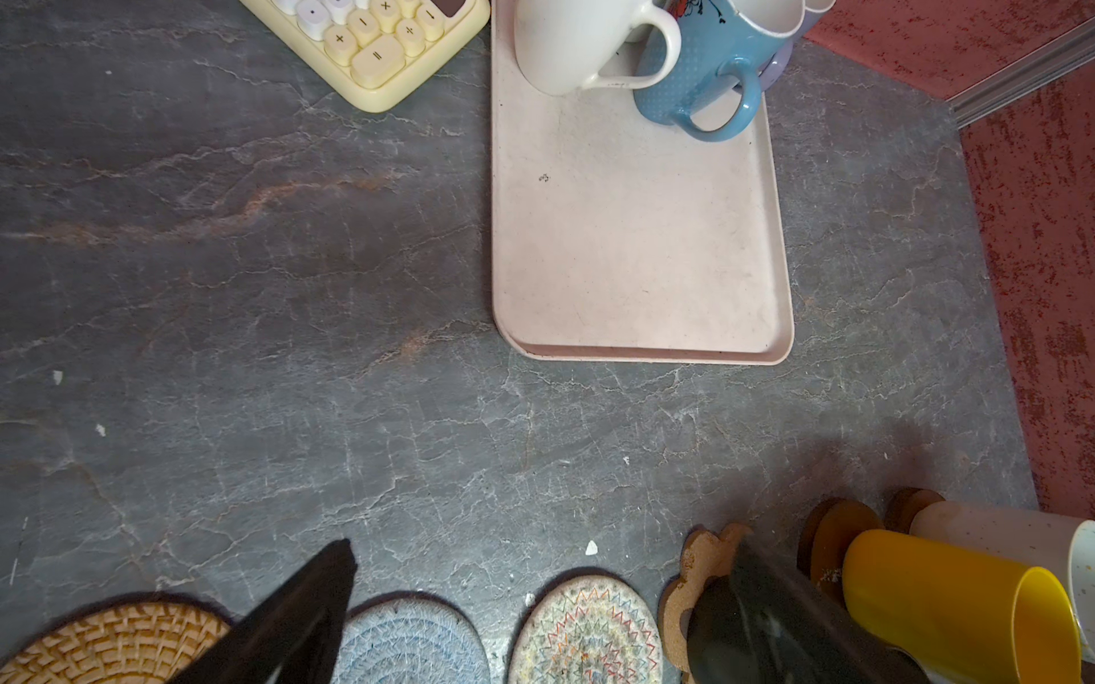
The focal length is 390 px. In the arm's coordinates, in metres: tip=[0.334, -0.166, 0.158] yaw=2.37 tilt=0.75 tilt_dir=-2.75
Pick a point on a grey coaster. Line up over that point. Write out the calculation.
Grey coaster: pixel (408, 642)
Spot straight below the gripper: (451, 483)
Offset right in the image ≈ -0.020 m
Offset up in the image ≈ -0.074 m
Image right, in the arm's axes = (cos(yaw), sin(yaw)) = (cos(2.37), sin(2.37)) = (-0.717, 0.697)
Image up, in the arm's axes = (-sin(yaw), cos(yaw)) = (-0.697, -0.717)
Move = offset right * image right + offset up * image up = -0.020 * (-0.717, 0.697) + (-0.074) * (-0.697, -0.717) = (0.066, 0.039) m
Target = tip + move = (0.334, -0.166) + (0.066, 0.039) = (0.400, -0.127) m
Length of the move = sqrt(0.066^2 + 0.039^2) = 0.077 m
Lined up already (within 0.02 m)? 0.077 >= 0.02, so no
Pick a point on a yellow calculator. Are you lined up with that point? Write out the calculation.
Yellow calculator: pixel (374, 46)
Spot straight below the gripper: (451, 483)
Offset right in the image ≈ -0.062 m
Offset up in the image ≈ 0.241 m
Image right, in the arm's axes = (cos(yaw), sin(yaw)) = (cos(2.37), sin(2.37)) = (-0.717, 0.697)
Image up, in the arm's axes = (-sin(yaw), cos(yaw)) = (-0.697, -0.717)
Move = offset right * image right + offset up * image up = -0.062 * (-0.717, 0.697) + 0.241 * (-0.697, -0.717) = (-0.124, -0.216) m
Target = tip + move = (0.334, -0.166) + (-0.124, -0.216) = (0.210, -0.382) m
Length of the move = sqrt((-0.124)^2 + (-0.216)^2) = 0.249 m
Lined up (within 0.02 m)? 0.249 >= 0.02, so no
